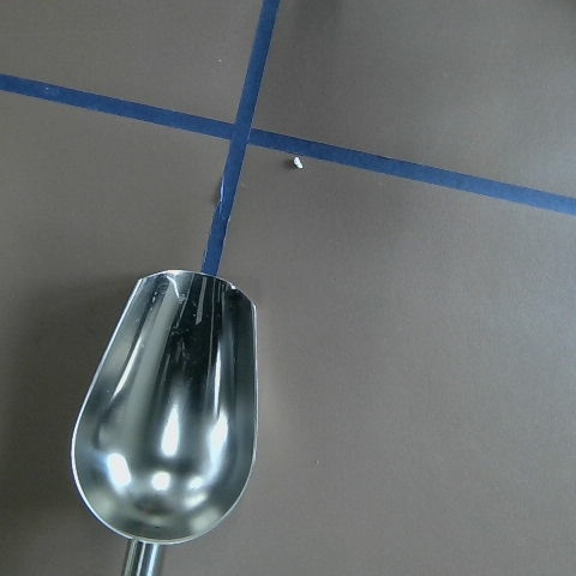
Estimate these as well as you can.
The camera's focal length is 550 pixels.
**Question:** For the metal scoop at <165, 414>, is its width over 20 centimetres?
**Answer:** No.

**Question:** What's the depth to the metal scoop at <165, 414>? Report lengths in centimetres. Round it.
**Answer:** 31 centimetres.

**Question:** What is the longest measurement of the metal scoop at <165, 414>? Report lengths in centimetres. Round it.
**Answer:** 15 centimetres.

